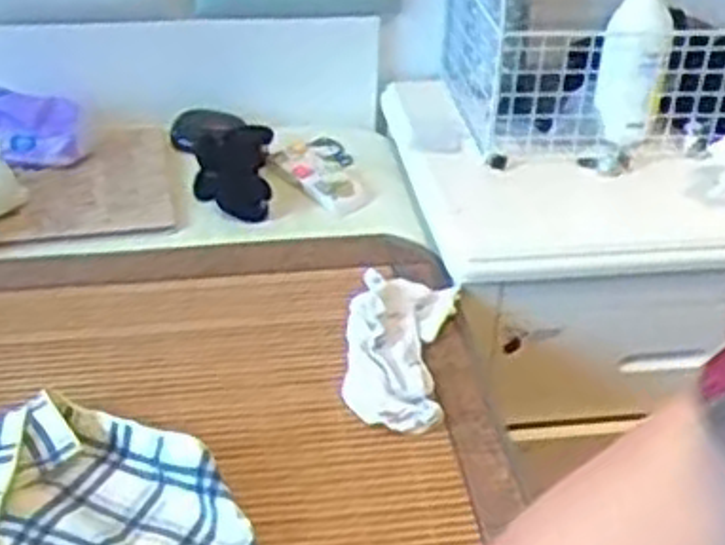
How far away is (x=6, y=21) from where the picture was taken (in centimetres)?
132.7

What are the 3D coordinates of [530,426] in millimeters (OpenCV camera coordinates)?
(180, 165, 1177)

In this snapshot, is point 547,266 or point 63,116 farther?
point 63,116

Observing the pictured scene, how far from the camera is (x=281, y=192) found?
3.941 feet

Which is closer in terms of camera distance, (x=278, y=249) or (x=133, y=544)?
(x=133, y=544)

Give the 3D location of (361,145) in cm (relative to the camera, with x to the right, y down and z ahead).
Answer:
(-0.1, -15.6, 134.9)

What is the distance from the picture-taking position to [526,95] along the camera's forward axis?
3.844ft

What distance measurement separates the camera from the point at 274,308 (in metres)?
1.057

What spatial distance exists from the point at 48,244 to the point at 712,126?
0.726 metres

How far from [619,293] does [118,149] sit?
1.935 ft

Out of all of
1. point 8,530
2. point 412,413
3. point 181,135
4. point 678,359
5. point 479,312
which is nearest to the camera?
point 8,530

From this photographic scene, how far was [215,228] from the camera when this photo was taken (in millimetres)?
1168

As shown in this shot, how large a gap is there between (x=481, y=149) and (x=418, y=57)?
22.5 centimetres

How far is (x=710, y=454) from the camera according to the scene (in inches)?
14.99

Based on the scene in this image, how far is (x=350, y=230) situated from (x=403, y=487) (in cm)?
37.7

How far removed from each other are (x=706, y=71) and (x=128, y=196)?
636 mm

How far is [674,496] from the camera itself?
0.385 metres

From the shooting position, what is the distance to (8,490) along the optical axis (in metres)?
0.828

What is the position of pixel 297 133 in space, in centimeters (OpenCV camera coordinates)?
(-7.9, -16.8, 132.4)

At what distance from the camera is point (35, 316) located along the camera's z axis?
1029 mm

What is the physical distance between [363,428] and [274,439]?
7.6 centimetres

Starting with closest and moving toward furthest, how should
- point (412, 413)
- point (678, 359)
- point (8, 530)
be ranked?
point (8, 530) < point (412, 413) < point (678, 359)

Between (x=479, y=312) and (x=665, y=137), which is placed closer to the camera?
(x=479, y=312)
